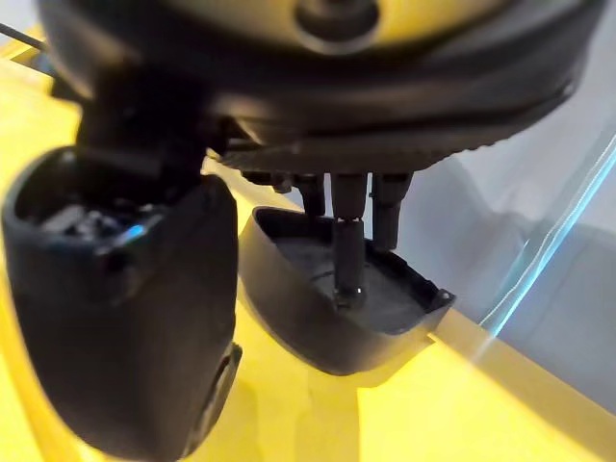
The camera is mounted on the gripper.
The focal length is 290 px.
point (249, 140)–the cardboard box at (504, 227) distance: no cardboard box in this image
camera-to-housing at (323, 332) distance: 15.8 centimetres
